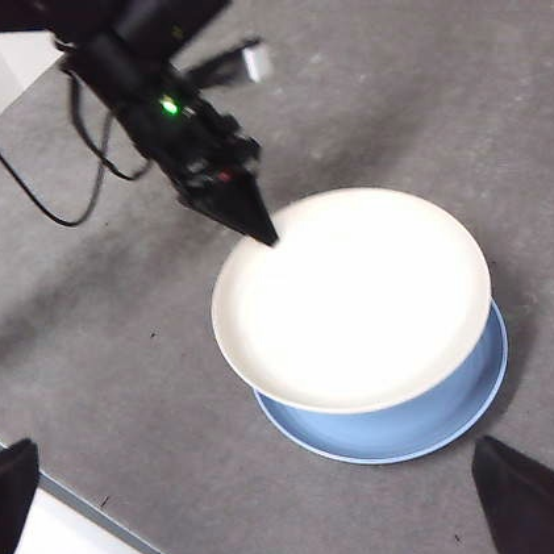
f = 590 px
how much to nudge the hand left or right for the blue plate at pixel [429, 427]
Maybe 12.7 cm to the right.
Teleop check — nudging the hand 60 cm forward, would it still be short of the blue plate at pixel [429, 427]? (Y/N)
N.
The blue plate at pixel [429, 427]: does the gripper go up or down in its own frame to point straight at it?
In the gripper frame, the vertical direction toward the blue plate at pixel [429, 427] is down.
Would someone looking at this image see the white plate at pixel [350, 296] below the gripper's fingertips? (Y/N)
N.
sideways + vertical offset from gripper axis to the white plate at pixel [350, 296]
Move 7.1 cm to the right and 7.6 cm down.
